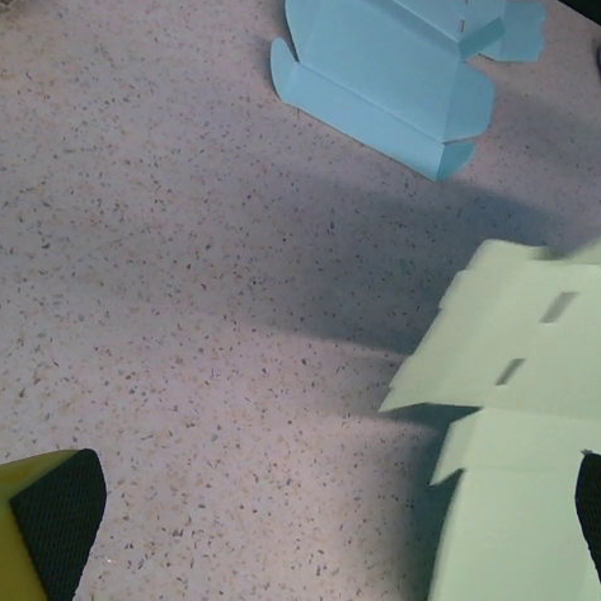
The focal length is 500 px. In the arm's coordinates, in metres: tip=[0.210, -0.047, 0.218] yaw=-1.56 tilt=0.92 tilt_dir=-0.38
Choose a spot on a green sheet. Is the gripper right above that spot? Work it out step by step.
Green sheet: at (562, 358)
Spot straight below the gripper: (169, 476)
Offset right in the picture ≈ 0.194 m
Offset up in the picture ≈ 0.065 m
Picture right, in the arm's axes = (cos(yaw), sin(yaw)) = (cos(-1.56), sin(-1.56)) = (0.011, -1.000)
Picture up, in the arm's axes = (-sin(yaw), cos(yaw)) = (1.000, 0.011)
Move = offset right * picture right + offset up * picture up = 0.194 * (0.011, -1.000) + 0.065 * (1.000, 0.011) = (0.067, -0.193) m
New position = tip + move = (0.210, -0.047) + (0.067, -0.193) = (0.277, -0.240) m
Length of the move = sqrt(0.067^2 + (-0.193)^2) = 0.204 m
Lined up (within 0.02 m)? 0.204 >= 0.02, so no
